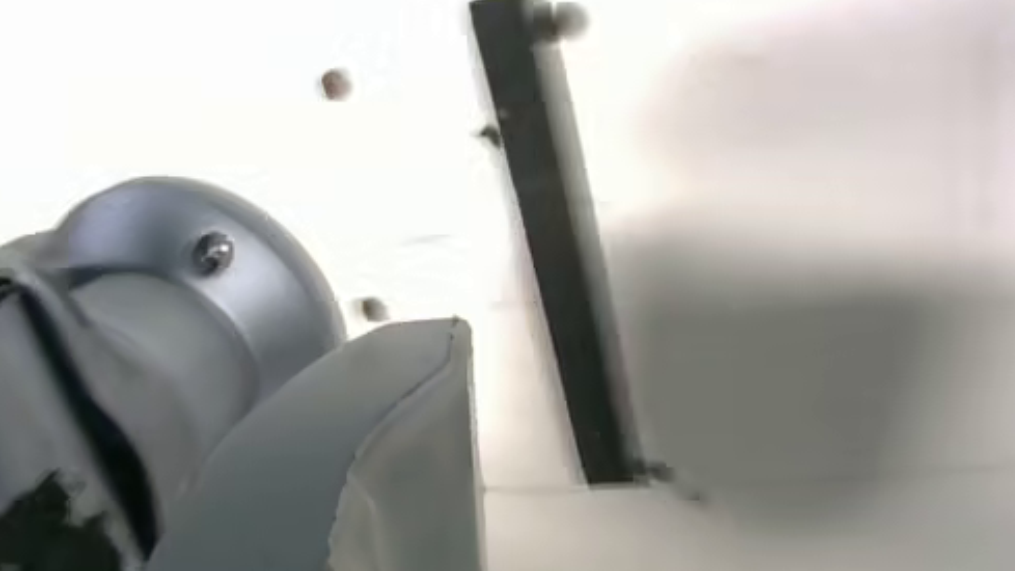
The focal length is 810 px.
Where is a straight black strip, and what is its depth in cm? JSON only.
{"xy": [524, 69], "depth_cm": 20.2}
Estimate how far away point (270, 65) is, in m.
0.22
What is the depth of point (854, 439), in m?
0.23
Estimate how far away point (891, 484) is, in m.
0.24
